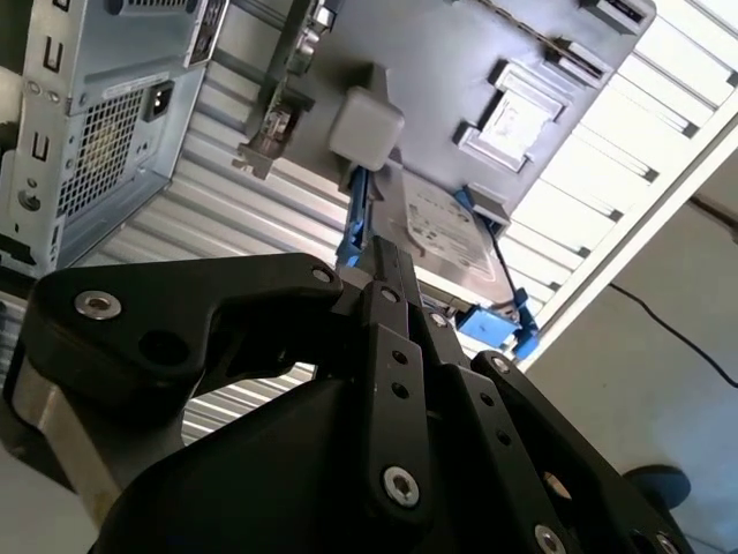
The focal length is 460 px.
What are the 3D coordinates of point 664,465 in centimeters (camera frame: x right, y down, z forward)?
(119.2, 76.1, 181.2)

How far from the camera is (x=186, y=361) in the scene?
0.224 feet

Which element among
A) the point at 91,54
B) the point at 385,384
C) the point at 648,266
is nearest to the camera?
the point at 385,384

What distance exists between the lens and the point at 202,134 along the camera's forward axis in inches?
13.64

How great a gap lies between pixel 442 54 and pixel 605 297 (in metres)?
1.27

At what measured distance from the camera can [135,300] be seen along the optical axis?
74 mm

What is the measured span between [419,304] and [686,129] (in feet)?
1.09

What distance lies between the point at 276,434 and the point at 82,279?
40 mm

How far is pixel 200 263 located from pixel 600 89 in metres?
0.33

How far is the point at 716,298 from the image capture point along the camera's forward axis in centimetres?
136.4

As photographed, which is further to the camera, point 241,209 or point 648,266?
point 648,266

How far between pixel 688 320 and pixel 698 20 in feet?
4.56

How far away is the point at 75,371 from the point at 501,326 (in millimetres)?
209

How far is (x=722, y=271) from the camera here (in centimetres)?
131.4

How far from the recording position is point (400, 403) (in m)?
0.08

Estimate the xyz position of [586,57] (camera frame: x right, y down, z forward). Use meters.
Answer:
(0.139, -0.140, 0.288)

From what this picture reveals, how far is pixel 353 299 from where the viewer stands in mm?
118

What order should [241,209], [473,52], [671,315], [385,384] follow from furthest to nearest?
[671,315] → [241,209] → [473,52] → [385,384]

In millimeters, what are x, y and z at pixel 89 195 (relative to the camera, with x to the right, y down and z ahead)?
(-162, -47, 263)

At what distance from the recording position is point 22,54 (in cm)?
18.8

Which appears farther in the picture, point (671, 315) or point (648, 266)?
point (671, 315)

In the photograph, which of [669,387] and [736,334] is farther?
[669,387]

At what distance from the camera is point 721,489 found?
1889 mm
